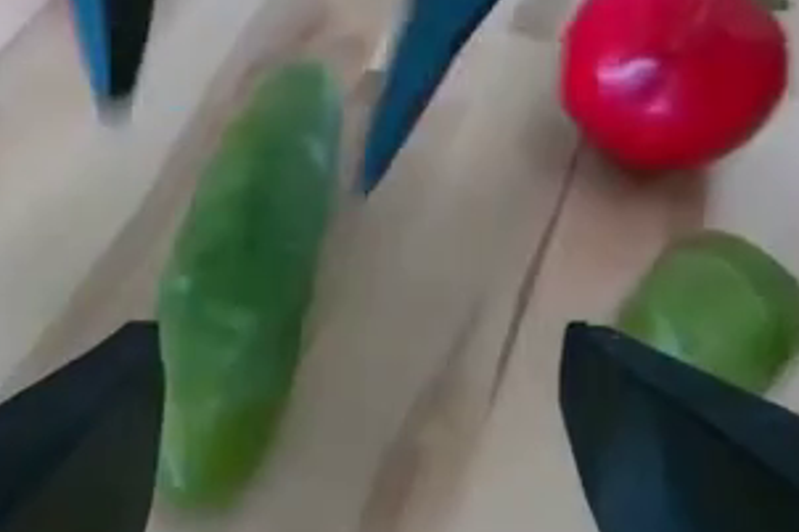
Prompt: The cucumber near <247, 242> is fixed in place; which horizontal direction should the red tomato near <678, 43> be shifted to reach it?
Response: left

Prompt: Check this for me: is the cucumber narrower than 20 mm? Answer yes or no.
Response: No

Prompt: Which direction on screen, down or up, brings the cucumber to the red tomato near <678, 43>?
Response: up

